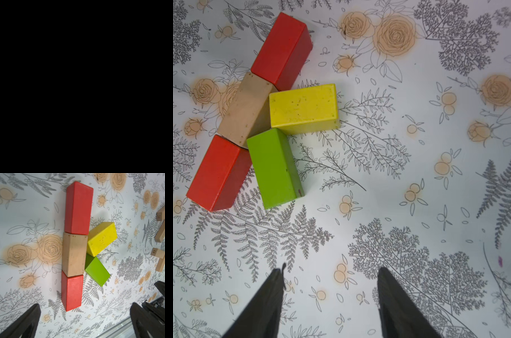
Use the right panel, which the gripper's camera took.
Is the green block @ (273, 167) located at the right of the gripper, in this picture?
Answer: No
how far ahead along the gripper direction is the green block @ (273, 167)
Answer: Approximately 3.3 in
